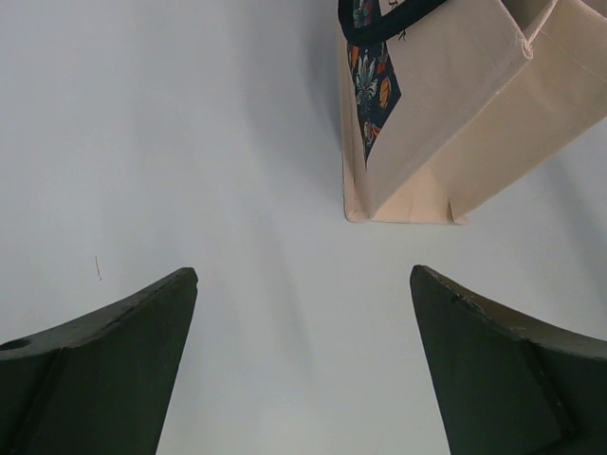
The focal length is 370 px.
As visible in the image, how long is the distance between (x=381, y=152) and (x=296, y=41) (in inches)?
9.66

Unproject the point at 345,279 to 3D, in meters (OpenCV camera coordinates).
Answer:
(0.042, 0.052, 0.399)

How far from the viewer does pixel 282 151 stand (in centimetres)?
43.7

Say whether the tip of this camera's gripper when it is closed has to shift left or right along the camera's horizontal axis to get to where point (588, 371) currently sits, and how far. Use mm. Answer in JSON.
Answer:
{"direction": "right", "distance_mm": 44}

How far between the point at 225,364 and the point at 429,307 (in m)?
0.27

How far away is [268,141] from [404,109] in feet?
0.60

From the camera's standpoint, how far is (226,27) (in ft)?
1.59

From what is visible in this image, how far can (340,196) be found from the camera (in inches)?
16.95

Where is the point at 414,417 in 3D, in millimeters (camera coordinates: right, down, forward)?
(107, 185, 364)

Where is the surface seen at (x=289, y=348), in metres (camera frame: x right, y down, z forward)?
(-0.017, 0.116, 0.365)

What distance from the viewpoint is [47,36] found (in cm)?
43.3

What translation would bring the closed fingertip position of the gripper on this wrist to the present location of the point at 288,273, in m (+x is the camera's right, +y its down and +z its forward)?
(-0.017, 0.027, 0.240)

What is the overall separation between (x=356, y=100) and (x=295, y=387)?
1.057ft

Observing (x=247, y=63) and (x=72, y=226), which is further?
(x=247, y=63)

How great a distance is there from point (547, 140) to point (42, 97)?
0.50 metres

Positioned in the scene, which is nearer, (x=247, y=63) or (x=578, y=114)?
(x=578, y=114)

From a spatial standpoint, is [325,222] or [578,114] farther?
[325,222]

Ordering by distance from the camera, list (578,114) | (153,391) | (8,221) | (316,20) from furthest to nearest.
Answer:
(316,20)
(8,221)
(578,114)
(153,391)

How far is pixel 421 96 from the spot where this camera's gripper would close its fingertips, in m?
0.20

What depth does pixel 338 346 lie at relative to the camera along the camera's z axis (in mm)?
374

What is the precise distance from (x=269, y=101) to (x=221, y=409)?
34.6 centimetres

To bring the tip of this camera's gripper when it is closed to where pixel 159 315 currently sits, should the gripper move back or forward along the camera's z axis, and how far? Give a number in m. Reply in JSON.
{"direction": "back", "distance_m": 0.036}

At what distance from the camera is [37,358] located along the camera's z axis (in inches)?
2.51

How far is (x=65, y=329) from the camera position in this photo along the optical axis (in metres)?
0.09

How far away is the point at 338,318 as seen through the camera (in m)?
0.38

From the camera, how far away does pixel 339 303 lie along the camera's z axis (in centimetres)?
38.9

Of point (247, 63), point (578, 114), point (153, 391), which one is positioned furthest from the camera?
point (247, 63)
